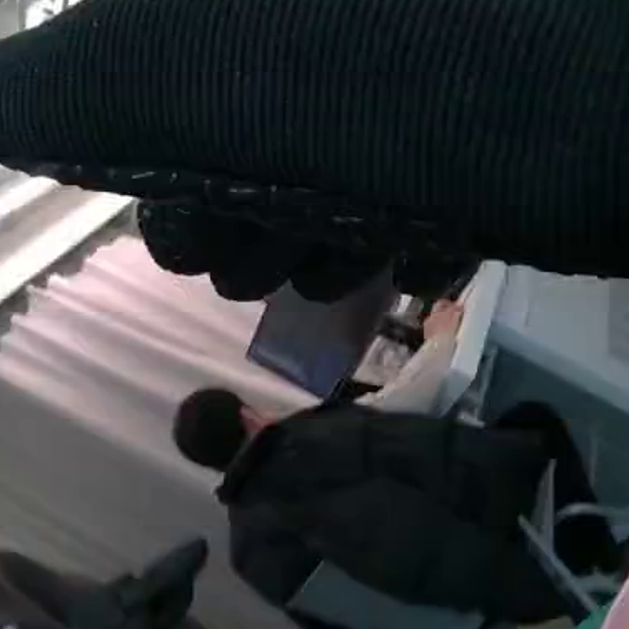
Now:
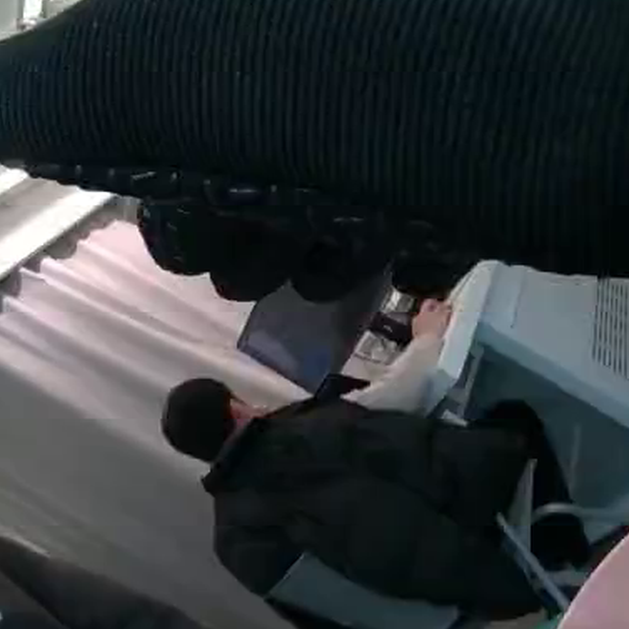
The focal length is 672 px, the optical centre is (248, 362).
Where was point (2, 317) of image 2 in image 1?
[11, 336]
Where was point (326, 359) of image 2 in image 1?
[337, 365]
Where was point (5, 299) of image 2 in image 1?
[14, 317]
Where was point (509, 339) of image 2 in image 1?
[524, 338]
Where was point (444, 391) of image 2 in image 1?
[459, 391]
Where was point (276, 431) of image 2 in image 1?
[289, 438]
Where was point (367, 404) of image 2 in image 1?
[382, 408]
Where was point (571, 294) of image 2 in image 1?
[585, 294]
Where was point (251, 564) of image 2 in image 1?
[268, 575]
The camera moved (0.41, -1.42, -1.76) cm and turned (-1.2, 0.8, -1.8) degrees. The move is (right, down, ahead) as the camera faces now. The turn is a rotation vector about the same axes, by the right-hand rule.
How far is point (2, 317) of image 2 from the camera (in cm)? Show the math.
Same point in image 1: (11, 336)
Lens distortion: small
With the camera's turn undone = (11, 336) rotated by (1.2, -0.8, 1.8) degrees = (1, 314)
Shift in y = 314 - 317 = -3 px, too small to triangulate
Depth by eye ≈ 305.7 cm
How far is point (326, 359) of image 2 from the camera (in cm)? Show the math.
Same point in image 1: (337, 365)
Lens distortion: small
With the camera's turn undone = (337, 365) rotated by (1.2, -0.8, 1.8) degrees = (328, 354)
Shift in y = 354 - 359 = -5 px, too small to triangulate
Depth by eye ≈ 202.3 cm
